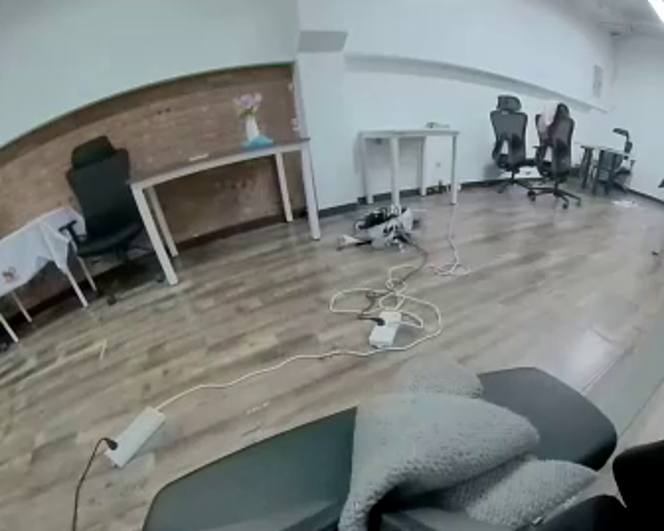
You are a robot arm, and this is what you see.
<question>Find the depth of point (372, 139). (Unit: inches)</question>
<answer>Roughly 118.4 in from the viewpoint.</answer>
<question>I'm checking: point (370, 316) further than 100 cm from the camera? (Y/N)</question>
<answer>Y.</answer>
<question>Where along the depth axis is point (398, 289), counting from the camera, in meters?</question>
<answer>1.531 m.</answer>
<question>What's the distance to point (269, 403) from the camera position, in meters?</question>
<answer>0.935 m or so.</answer>
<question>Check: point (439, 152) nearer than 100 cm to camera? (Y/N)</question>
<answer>N.</answer>
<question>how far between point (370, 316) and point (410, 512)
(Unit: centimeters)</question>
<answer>Around 128.0 cm.</answer>
